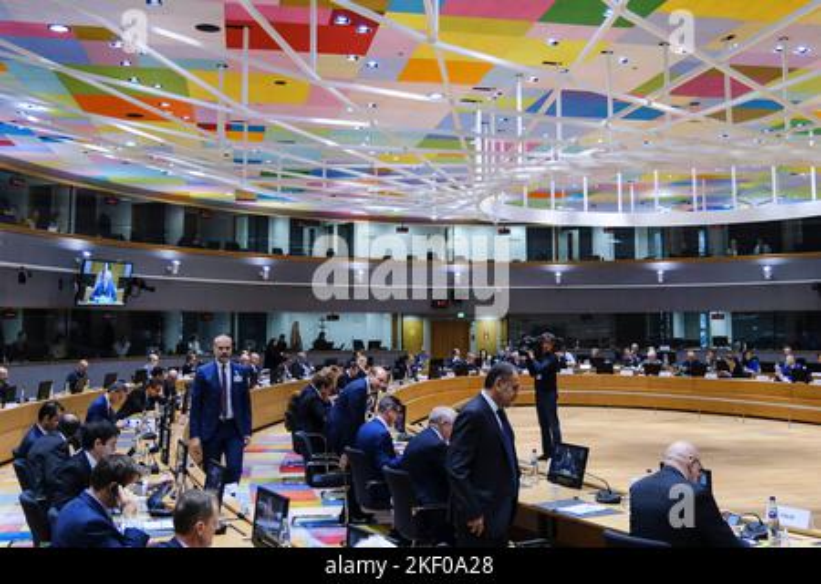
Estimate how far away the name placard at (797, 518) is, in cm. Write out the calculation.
Edges: (778, 514), (812, 521)
Real size across the line of sight ≈ 20.5 cm
Size in pixels = √((812 - 778)² + (521 - 514)²) = 35 px
Focal length ≈ 770 px
Distance from the camera = focal length · real size / size in pixels = 770 · 20.5 / 35 = 451.0 cm
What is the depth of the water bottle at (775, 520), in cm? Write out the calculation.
Edges: (771, 495), (776, 545)
Real size across the line of sight ≈ 29.9 cm
Size in pixels = √((776 - 771)² + (545 - 495)²) = 50 px
Distance from the camera = focal length · real size / size in pixels = 770 · 29.9 / 50 = 460.5 cm
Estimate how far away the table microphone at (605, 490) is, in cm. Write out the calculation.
Edges: (588, 474), (621, 502)
Real size across the line of sight ≈ 31.2 cm
Size in pixels = √((621 - 588)² + (502 - 474)²) = 43 px
Distance from the camera = focal length · real size / size in pixels = 770 · 31.2 / 43 = 558.7 cm
